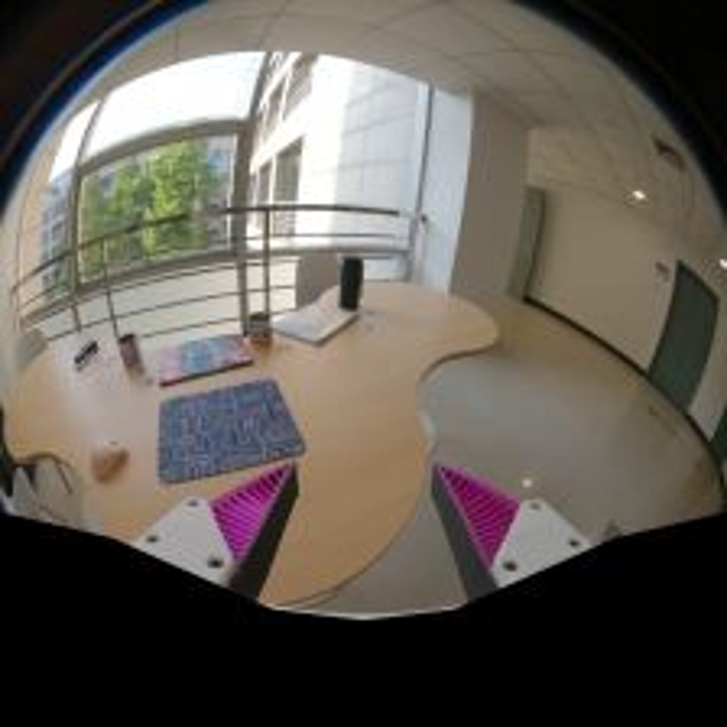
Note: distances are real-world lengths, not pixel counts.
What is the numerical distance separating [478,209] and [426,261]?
0.696 m

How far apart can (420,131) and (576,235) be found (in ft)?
11.650

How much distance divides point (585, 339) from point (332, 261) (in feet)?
14.360

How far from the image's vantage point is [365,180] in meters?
2.917

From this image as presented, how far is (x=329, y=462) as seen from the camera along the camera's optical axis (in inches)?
19.11

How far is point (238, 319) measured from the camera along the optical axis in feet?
6.849

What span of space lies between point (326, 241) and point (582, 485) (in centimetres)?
270.9

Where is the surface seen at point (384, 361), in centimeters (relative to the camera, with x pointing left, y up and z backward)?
(-5.8, 0.2, -80.0)

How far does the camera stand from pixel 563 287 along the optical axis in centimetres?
404.0

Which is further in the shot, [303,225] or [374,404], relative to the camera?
[303,225]

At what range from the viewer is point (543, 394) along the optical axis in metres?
2.199

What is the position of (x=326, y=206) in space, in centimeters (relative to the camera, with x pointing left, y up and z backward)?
(28.6, 118.3, -190.6)

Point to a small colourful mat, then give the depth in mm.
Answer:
(209, 361), 702 mm

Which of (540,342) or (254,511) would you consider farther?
(540,342)

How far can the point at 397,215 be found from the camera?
227.1cm

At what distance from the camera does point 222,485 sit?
1.330 feet

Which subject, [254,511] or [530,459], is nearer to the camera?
[254,511]

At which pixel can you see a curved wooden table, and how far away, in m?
[358, 407], 0.623 m

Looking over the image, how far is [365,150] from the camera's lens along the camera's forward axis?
2.772m

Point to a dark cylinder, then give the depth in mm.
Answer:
(352, 283), 1076 mm

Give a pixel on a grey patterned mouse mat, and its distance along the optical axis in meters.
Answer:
[228,426], 0.521 meters
